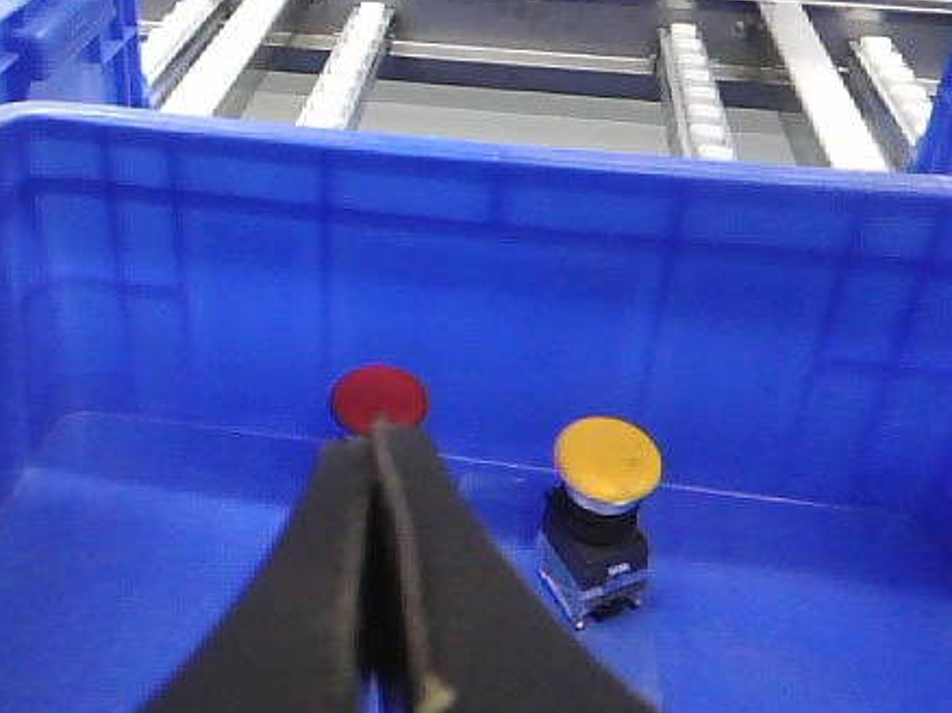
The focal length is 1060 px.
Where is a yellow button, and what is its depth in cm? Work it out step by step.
Location: (605, 455)
Endpoints: (555, 459), (659, 459)
Span in the image = 659 - 555 = 104 px
True span ≈ 3.7 cm
Depth = focal length * true span / span in the image = 1060 * 3.7 / 104 = 37.7 cm
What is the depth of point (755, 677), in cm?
38.6
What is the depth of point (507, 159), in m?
0.403
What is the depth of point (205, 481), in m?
0.470
